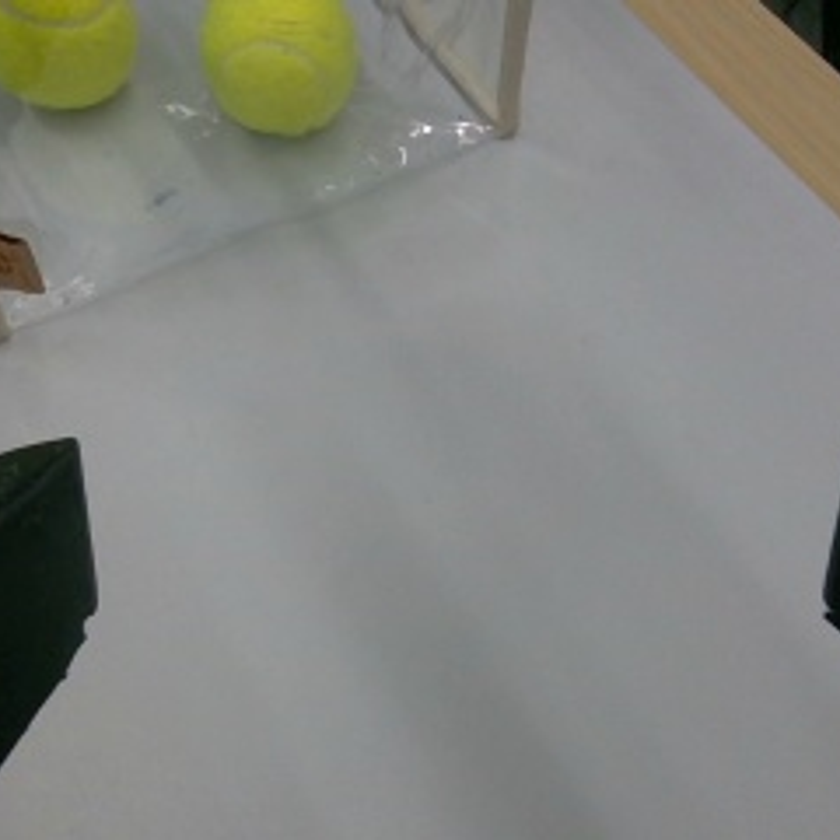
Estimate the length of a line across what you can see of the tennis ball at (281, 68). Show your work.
True size ≈ 6.6 cm
Opposite edges: (204, 68), (358, 68)
Size in pixels = 358 − 204 = 154 px
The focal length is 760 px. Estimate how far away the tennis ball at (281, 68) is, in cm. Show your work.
Distance = focal length × true size / size in pixels = 760 × 6.6 / 154 = 32.6 cm
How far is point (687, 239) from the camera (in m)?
0.335
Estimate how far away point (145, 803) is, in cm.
23.1
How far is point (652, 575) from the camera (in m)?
0.270
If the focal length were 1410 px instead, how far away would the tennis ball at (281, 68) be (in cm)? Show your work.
Distance = focal length × true size / size in pixels = 1410 × 6.6 / 154 = 60.4 cm
